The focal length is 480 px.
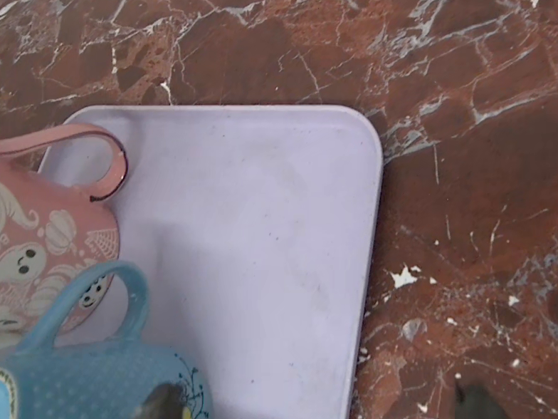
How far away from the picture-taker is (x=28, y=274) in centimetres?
28.2

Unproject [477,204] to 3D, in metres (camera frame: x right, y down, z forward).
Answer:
(0.102, -0.003, 0.242)

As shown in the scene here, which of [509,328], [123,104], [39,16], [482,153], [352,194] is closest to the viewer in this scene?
[509,328]

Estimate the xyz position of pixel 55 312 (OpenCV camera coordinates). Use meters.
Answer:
(-0.103, 0.042, 0.240)

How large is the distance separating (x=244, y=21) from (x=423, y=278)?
8.76 inches

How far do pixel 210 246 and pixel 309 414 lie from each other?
0.107 m

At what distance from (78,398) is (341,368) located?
4.61 inches

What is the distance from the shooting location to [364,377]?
0.808ft

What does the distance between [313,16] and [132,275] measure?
19.7 cm

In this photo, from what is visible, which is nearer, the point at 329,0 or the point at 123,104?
the point at 329,0

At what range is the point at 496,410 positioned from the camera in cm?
8.7

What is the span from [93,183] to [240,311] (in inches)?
6.34

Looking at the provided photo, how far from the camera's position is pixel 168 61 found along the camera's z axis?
0.378m

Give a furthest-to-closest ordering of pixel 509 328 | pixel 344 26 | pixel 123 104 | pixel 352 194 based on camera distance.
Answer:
pixel 123 104 > pixel 344 26 > pixel 352 194 > pixel 509 328

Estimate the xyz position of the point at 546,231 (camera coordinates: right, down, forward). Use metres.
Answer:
(0.128, 0.010, 0.224)

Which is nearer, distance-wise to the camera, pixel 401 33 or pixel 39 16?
pixel 401 33

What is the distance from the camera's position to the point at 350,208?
0.270 m

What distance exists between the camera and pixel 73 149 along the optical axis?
388mm

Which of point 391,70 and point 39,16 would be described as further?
point 39,16

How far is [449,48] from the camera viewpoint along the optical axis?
0.892ft

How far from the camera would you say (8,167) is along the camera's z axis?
0.278m

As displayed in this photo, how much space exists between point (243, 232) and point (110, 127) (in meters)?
0.153

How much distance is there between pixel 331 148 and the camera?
0.285 meters
